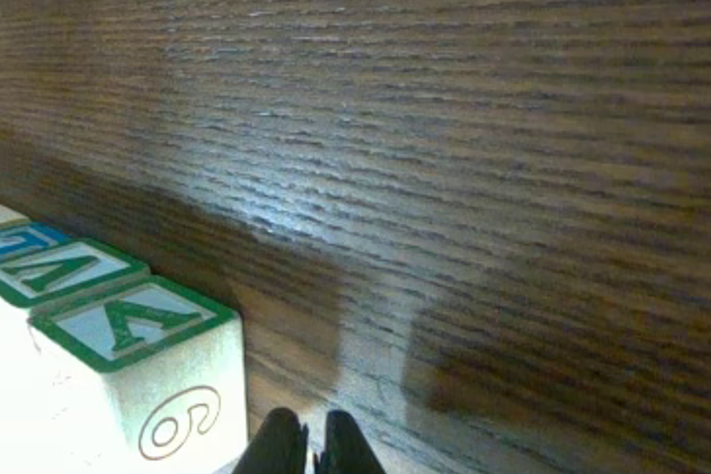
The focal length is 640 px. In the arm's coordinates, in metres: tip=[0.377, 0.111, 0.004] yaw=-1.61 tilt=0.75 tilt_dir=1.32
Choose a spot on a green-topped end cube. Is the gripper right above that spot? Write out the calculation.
Green-topped end cube: at (159, 387)
Where the gripper would land: (358, 406)
Error right in the picture: about -0.027 m
Error up in the picture: about 0.001 m
Picture right, in the arm's axes = (cos(yaw), sin(yaw)) = (cos(-1.61), sin(-1.61)) = (-0.039, -0.999)
Picture up, in the arm's axes = (-sin(yaw), cos(yaw)) = (0.999, -0.039)
Move = error right * picture right + error up * picture up = -0.027 * (-0.039, -0.999) + 0.001 * (0.999, -0.039) = (0.002, 0.027) m
New position = tip + move = (0.377, 0.111) + (0.002, 0.027) = (0.379, 0.138) m
Distance to move = sqrt(0.002^2 + 0.027^2) = 0.027 m
Lined up (within 0.02 m)? 0.027 >= 0.02, so no
